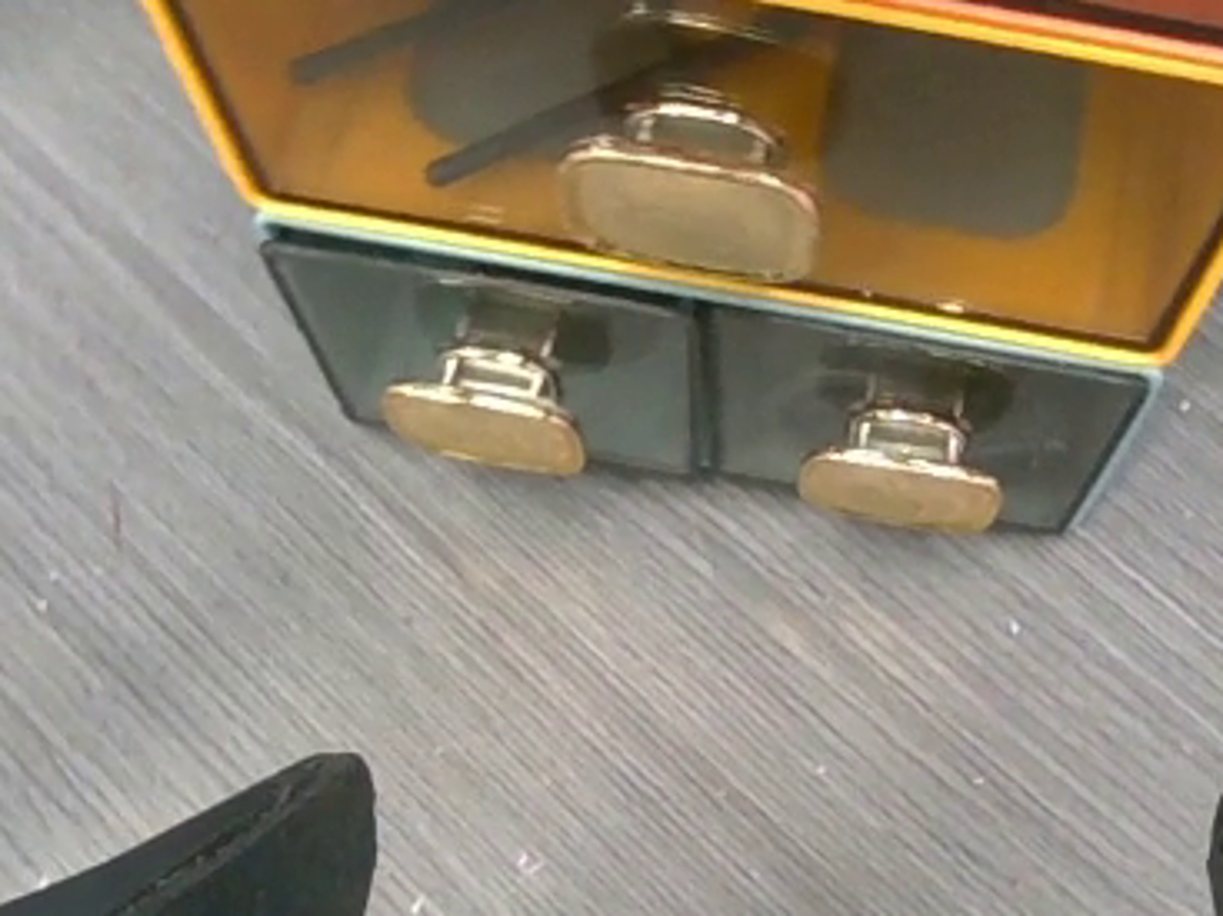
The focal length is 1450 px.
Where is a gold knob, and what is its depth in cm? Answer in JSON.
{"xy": [891, 481], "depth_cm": 27.4}
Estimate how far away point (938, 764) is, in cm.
30.2
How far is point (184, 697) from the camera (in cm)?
29.7
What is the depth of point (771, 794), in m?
0.298
